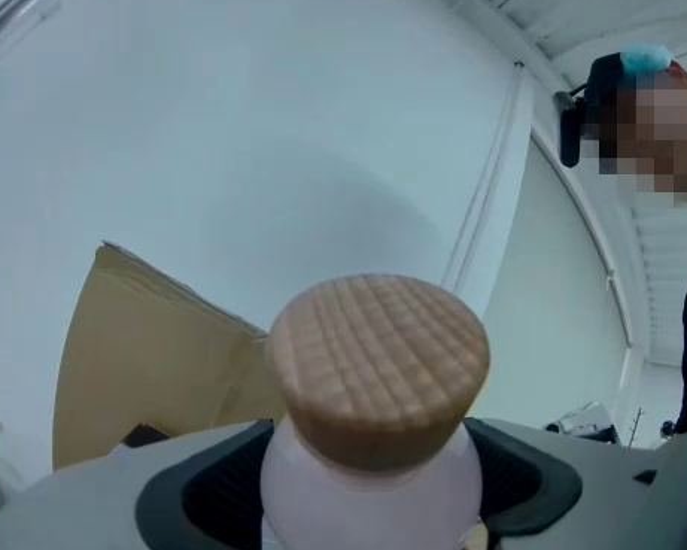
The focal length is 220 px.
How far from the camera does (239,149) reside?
0.396 meters

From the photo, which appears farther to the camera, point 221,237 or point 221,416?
point 221,237

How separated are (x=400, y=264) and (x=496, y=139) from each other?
0.648 m

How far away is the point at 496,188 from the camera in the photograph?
21.33 inches

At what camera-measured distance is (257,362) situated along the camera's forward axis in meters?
0.313

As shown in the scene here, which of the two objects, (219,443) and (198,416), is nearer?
(219,443)

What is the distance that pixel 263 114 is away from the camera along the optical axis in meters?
0.420

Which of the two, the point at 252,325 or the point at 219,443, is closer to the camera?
the point at 219,443

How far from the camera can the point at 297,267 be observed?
0.391 metres

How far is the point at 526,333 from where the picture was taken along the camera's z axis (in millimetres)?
701

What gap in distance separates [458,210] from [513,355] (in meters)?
0.591

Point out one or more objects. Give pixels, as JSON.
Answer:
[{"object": "ribbed wooden stopper", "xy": [377, 362]}, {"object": "bottle", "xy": [367, 494]}]

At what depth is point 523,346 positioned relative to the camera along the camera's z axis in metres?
0.684

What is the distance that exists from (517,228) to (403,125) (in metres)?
0.672

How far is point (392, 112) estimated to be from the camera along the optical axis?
515 mm

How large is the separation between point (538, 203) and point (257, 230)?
130.1cm

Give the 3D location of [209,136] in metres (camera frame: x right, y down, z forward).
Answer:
(-0.259, -0.272, 0.384)

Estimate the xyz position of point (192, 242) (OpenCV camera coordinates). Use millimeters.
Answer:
(-251, -60, 350)
